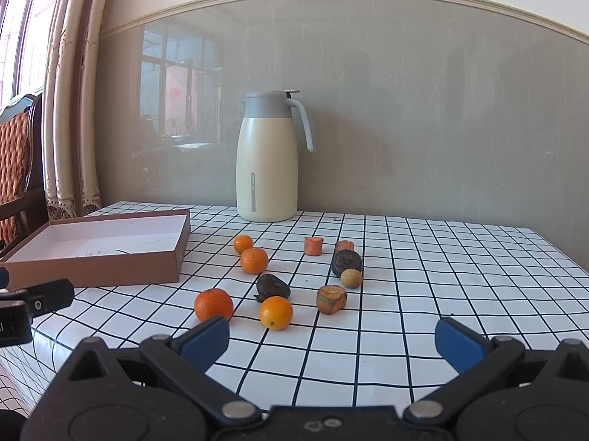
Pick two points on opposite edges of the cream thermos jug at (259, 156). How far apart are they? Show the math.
True span ≈ 13.0 cm
Edges: (236, 156), (298, 156)
Span in pixels = 298 − 236 = 62 px
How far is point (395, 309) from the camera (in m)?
0.371
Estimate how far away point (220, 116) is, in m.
0.721
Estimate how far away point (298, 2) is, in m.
0.605
